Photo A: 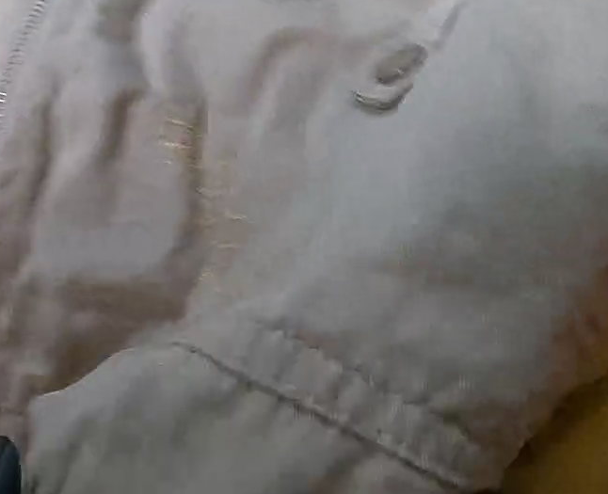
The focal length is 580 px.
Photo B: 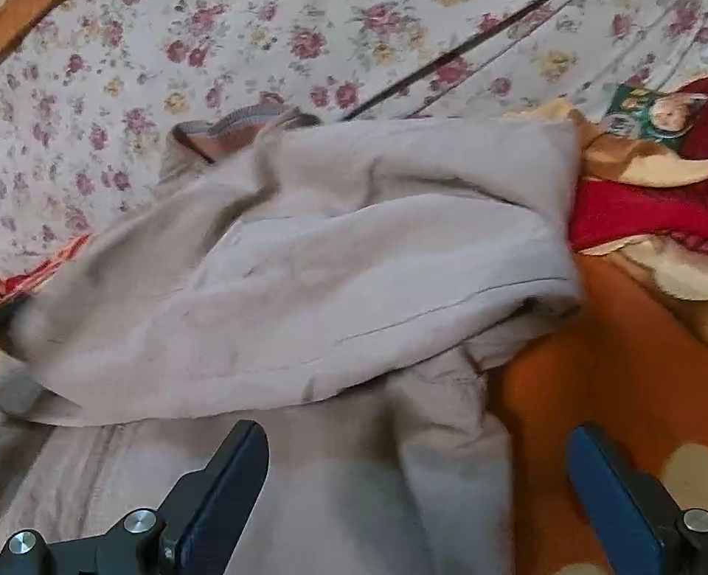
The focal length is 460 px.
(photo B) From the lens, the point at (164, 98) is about 0.381 meters away.
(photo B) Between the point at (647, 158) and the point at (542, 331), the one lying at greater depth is the point at (647, 158).
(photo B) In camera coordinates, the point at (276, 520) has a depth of 0.156 meters.
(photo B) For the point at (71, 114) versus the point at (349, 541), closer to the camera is the point at (349, 541).
